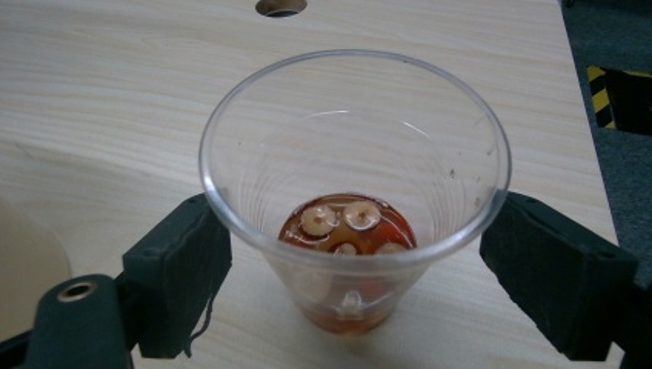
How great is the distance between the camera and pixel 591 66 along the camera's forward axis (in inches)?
52.53

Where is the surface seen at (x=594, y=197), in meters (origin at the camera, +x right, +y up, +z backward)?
(0.144, -0.007, -0.178)

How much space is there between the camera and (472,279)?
0.154 metres

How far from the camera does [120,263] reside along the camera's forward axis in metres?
0.164

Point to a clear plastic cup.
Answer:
(354,191)

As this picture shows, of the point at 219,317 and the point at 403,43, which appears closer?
the point at 219,317

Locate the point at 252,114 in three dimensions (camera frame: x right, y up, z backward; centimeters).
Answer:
(-2.5, 2.4, -11.3)

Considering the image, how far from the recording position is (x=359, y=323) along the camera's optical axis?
13.1cm

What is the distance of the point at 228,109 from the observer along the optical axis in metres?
0.101

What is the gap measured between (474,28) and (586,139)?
0.451ft

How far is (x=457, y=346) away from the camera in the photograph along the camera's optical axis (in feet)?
0.449

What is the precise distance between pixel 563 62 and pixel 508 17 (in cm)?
7.1

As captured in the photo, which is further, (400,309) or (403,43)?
(403,43)

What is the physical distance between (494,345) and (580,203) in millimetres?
95

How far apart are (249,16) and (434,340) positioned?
0.302 m

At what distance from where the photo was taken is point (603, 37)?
1455 millimetres

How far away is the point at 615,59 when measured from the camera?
4.450 ft

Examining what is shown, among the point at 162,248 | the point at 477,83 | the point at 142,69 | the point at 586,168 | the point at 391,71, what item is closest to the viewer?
the point at 162,248
